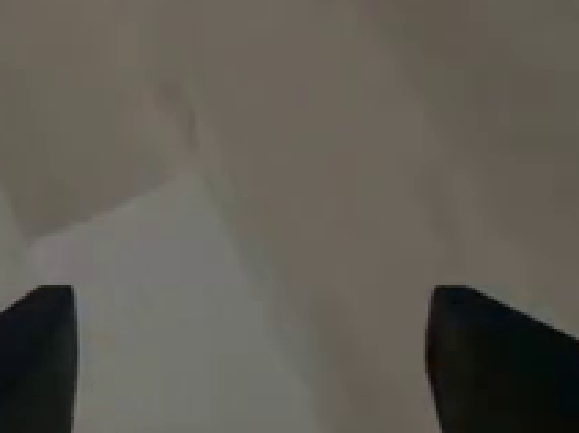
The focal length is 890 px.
[INFO] estimated depth of pixel 86,283: 200 millimeters.
[INFO] pixel 187,130 to pixel 86,283 straight line: 45 millimeters.
[INFO] pixel 9,212 ↔ pixel 539,149 distance: 128 millimeters.
[INFO] farther from camera (pixel 116,401 vs pixel 539,149): Pixel 539,149.
[INFO] pixel 253,412 depth from viewpoint: 194 millimeters.
[INFO] lens-to-pixel 385,387 distance: 199 millimeters.
